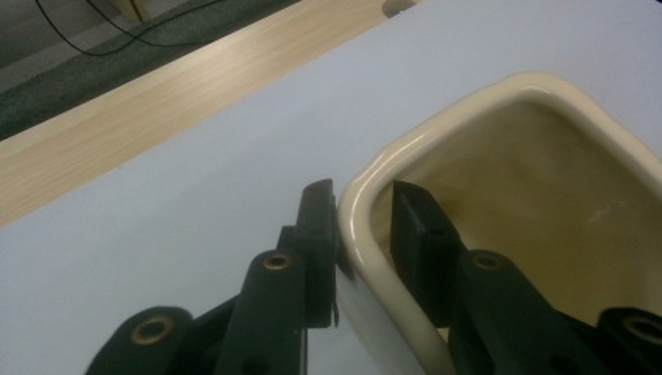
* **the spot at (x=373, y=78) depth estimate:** 32 cm.
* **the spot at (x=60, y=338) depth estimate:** 21 cm.
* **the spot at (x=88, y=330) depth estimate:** 21 cm.
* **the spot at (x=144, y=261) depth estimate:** 23 cm.
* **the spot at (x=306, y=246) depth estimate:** 8 cm.
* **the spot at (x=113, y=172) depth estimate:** 26 cm.
